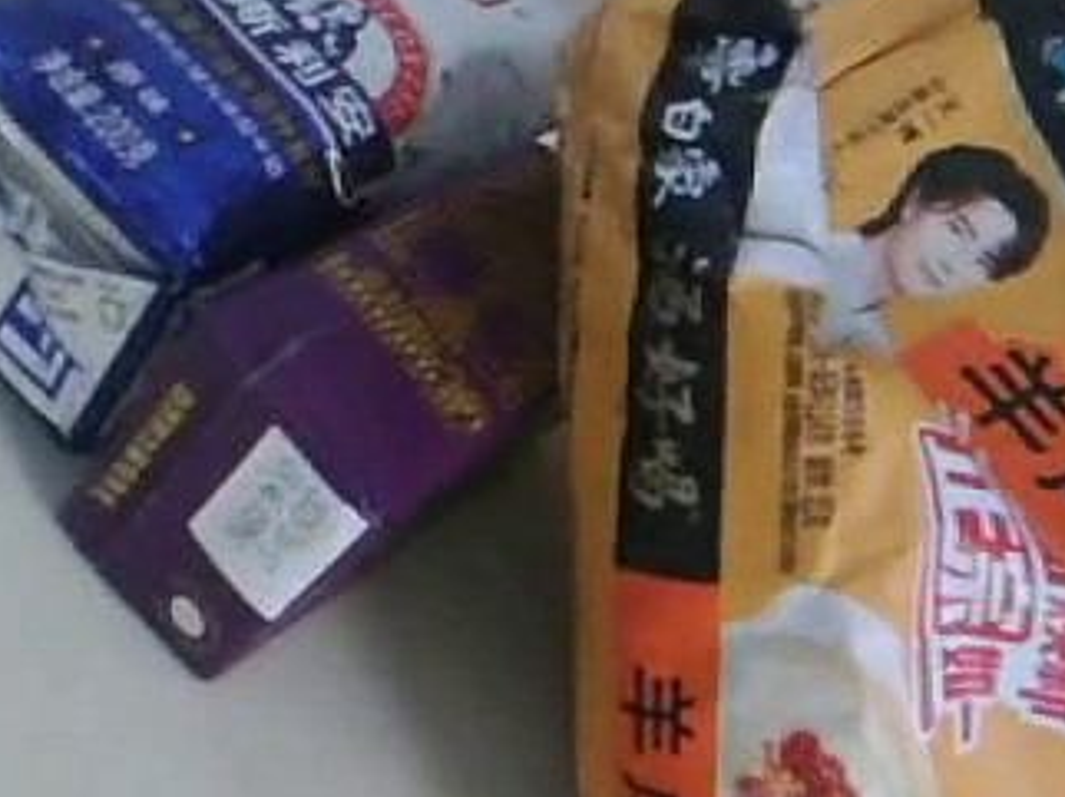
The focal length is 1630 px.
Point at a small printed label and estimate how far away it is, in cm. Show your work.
Position in the image: (272, 530)
Endpoints: (229, 480), (323, 574)
Size in pixels = sqrt((323 - 229)**2 + (574 - 480)**2) = 133 px
True size ~ 1.6 cm
Depth = focal length * true size / size in pixels = 1630 * 1.6 / 133 = 19.6 cm
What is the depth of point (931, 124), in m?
0.237
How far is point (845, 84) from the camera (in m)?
0.238
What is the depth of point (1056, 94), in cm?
23.9
